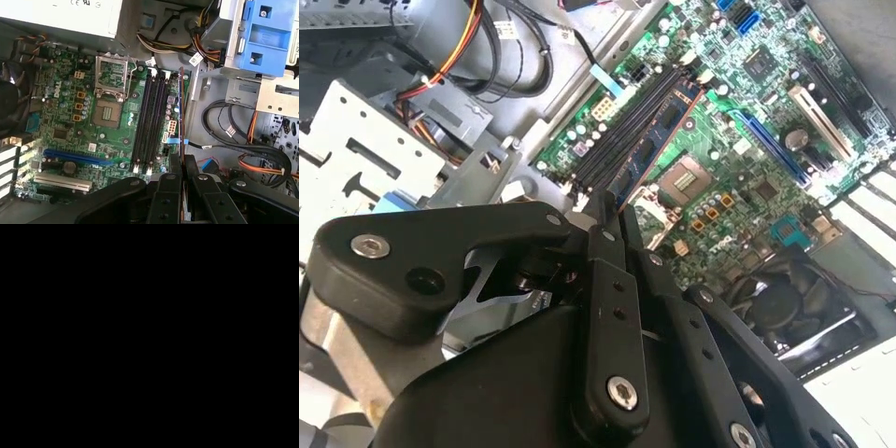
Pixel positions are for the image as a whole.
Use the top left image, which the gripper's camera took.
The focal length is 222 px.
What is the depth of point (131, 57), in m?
0.331
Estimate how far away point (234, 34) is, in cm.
20.1
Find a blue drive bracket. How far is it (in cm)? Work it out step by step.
Location: (266, 26)
Edge pixels: (242, 23), (290, 32)
Size in pixels = sqrt((290 - 242)^2 + (32 - 23)^2) = 49 px
Real size ≈ 4.4 cm
Depth = focal length * real size / size in pixels = 222 * 4.4 / 49 = 19.9 cm
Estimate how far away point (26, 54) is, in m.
0.297
